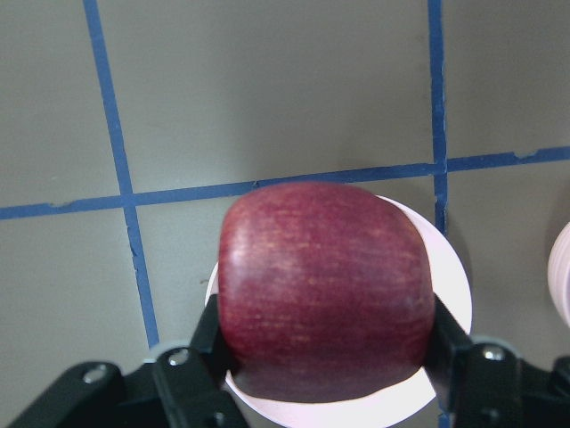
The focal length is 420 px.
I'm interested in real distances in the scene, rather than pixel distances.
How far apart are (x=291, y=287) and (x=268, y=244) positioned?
14 mm

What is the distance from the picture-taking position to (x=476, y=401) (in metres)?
0.08

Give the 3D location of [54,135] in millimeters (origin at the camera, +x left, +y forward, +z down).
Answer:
(182, 318, -59)

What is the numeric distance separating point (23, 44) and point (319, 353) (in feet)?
1.06

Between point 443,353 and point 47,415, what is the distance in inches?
4.03

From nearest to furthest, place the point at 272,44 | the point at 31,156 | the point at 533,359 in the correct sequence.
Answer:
the point at 272,44, the point at 31,156, the point at 533,359

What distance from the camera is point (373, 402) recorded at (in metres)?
0.34

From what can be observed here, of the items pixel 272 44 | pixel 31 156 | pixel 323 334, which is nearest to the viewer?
pixel 323 334

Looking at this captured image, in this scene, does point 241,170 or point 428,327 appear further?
point 241,170

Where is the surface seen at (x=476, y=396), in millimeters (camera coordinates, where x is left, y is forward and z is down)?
(-38, 86, 38)

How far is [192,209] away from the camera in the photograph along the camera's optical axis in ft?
1.07

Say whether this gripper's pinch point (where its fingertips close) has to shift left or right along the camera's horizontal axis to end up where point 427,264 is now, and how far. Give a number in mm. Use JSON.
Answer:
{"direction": "right", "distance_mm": 32}

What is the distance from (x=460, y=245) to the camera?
1.063 ft

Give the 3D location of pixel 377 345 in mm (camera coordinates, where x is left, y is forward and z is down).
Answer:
(-25, 121, 39)

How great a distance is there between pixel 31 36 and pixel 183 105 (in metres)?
0.12

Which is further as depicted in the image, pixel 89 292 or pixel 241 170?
pixel 89 292

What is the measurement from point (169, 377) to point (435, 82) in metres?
0.27

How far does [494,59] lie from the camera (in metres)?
0.29

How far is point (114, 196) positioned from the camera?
0.33 metres

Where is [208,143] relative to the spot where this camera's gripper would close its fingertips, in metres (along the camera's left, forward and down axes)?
(0.074, 0.156, -0.091)

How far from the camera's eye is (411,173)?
0.31 metres

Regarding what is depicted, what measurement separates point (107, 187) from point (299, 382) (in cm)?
25.9

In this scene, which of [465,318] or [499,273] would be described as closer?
[465,318]

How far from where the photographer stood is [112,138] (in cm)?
31.7

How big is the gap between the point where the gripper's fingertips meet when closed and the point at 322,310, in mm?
43

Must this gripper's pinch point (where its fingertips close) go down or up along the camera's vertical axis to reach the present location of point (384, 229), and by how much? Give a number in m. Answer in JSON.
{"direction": "up", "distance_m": 0.033}

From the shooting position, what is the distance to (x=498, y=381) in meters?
0.10
